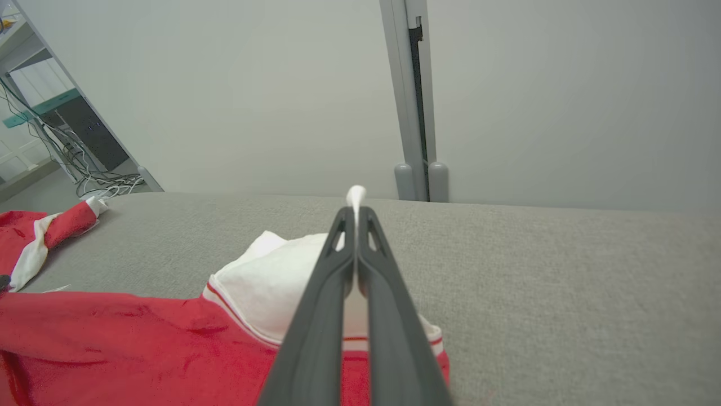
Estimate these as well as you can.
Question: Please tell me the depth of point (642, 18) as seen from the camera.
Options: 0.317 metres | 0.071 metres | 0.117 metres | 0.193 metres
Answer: 0.317 metres

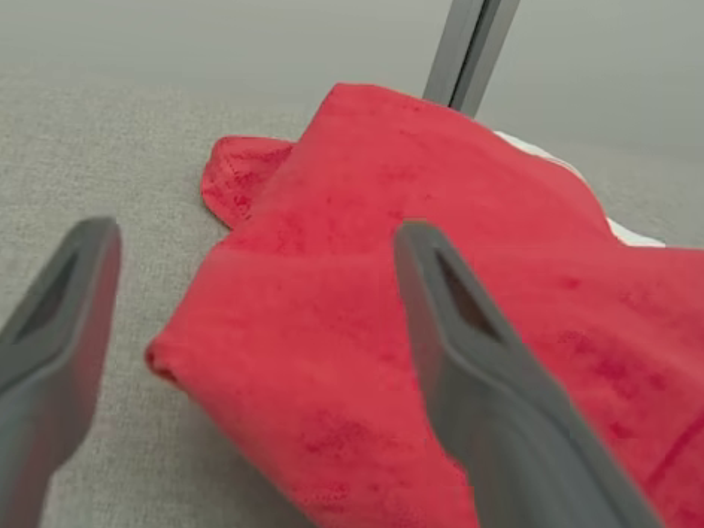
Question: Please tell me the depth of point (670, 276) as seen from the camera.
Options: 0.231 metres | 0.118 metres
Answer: 0.231 metres

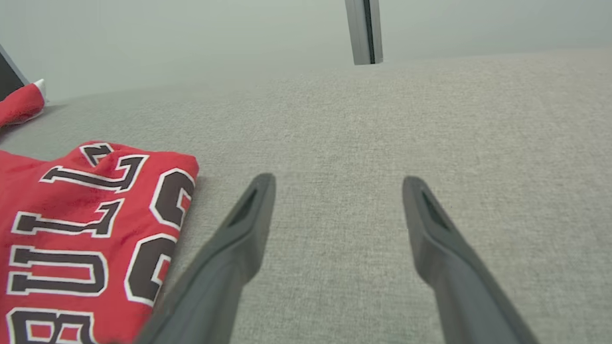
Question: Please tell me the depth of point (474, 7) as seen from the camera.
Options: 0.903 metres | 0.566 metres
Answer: 0.566 metres

